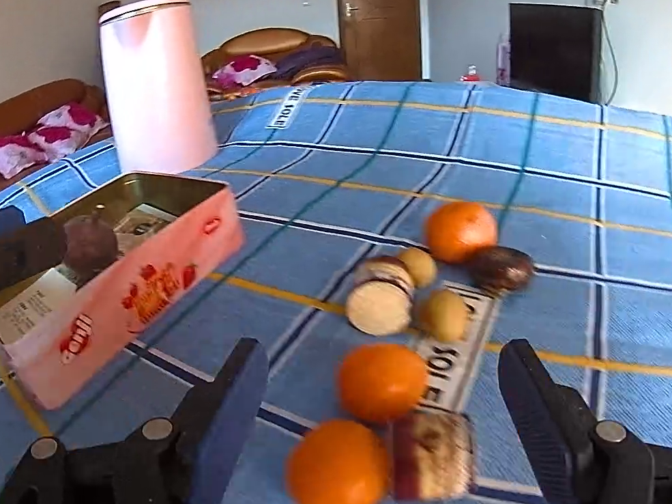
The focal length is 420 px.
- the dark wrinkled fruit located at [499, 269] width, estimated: 3.7cm
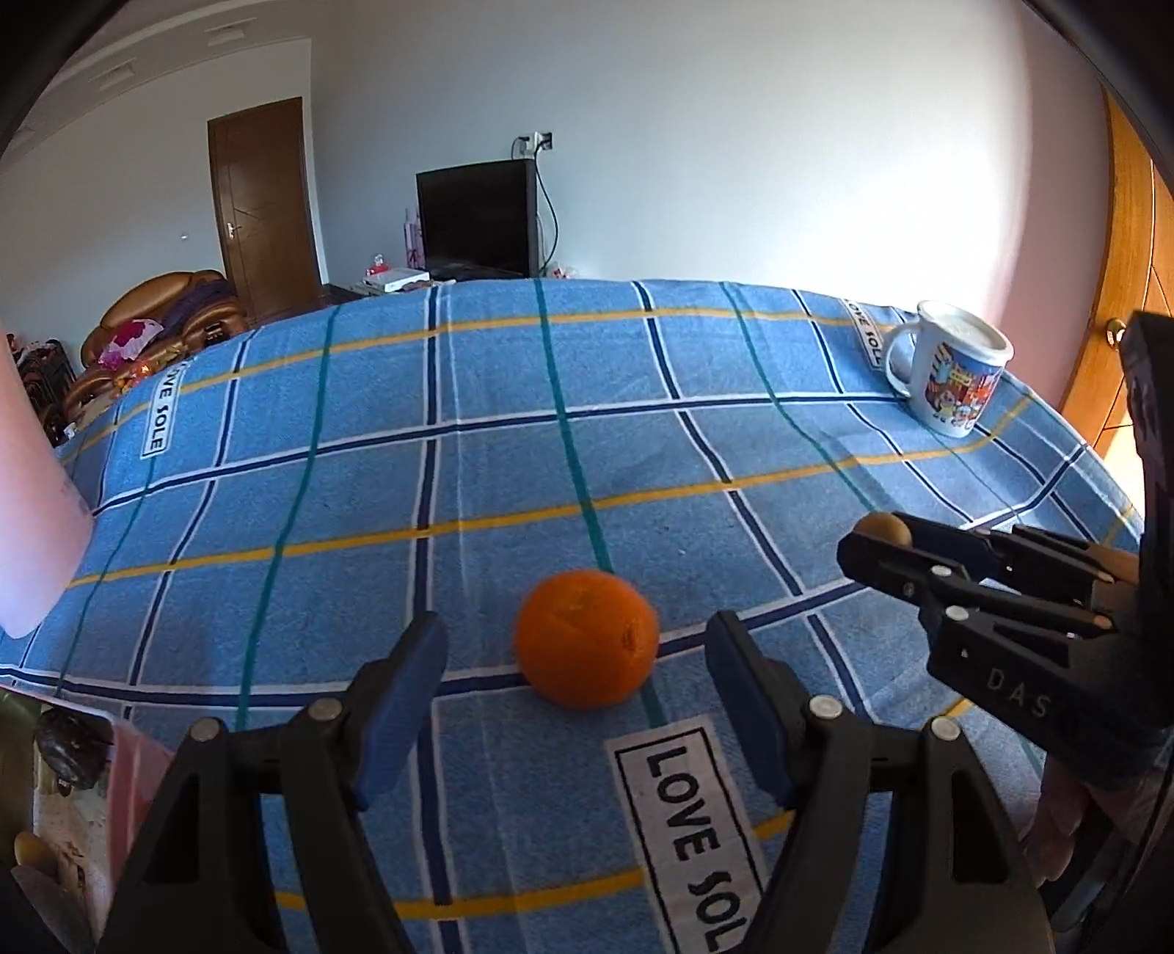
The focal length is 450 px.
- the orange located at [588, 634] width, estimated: 4.5cm
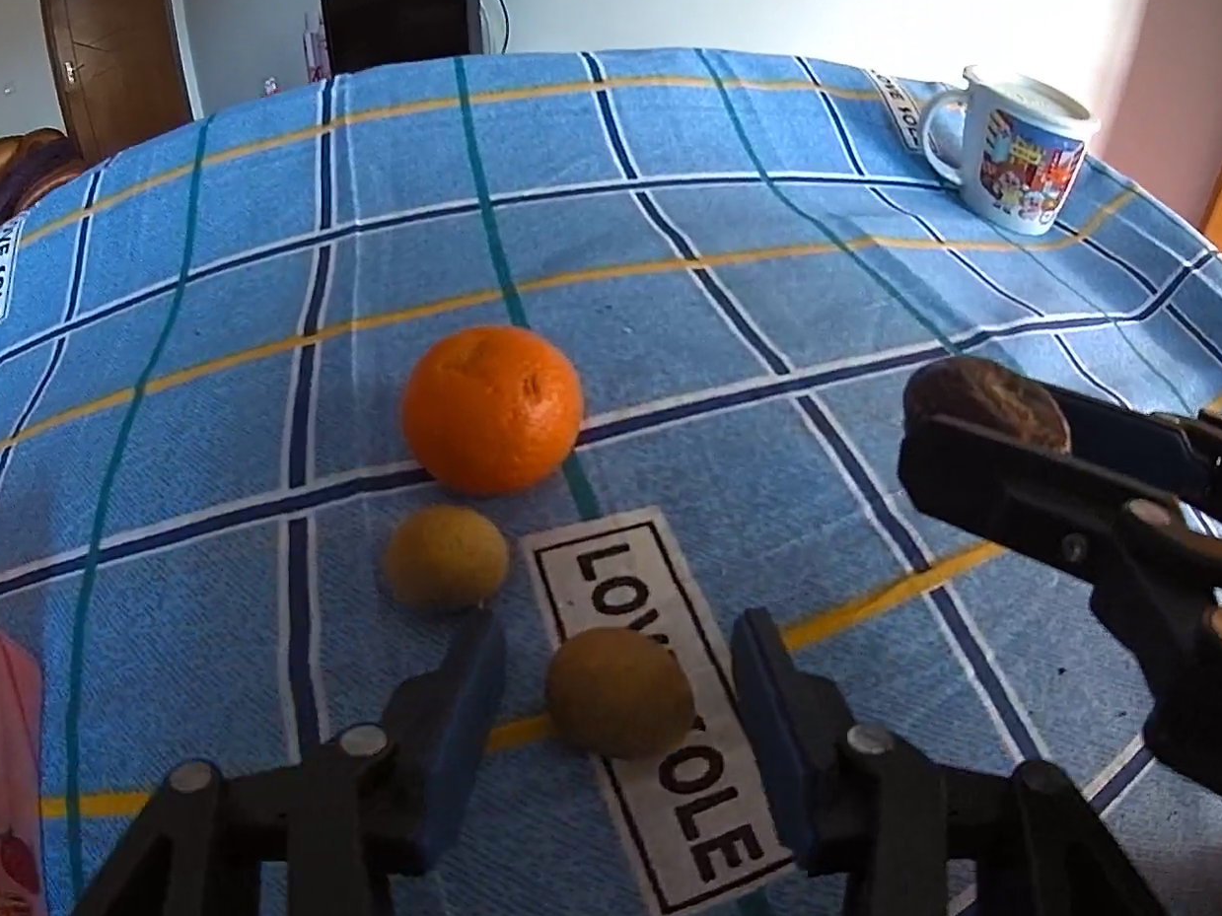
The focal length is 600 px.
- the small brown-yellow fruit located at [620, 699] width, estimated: 2.7cm
